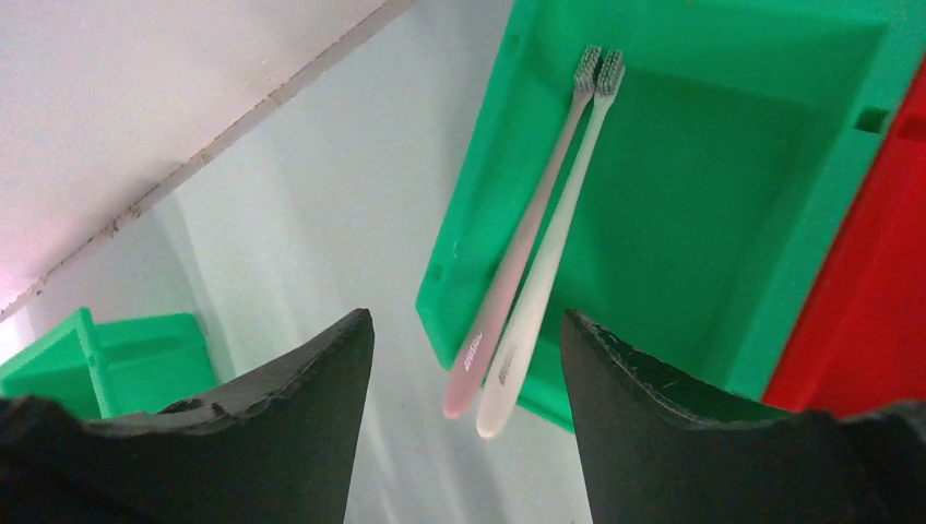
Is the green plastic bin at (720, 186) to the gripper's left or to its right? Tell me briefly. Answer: Confirmed: right.
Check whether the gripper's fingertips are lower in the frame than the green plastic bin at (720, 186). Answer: Yes.
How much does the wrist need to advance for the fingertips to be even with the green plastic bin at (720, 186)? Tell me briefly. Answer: I'd say 7.8 centimetres.
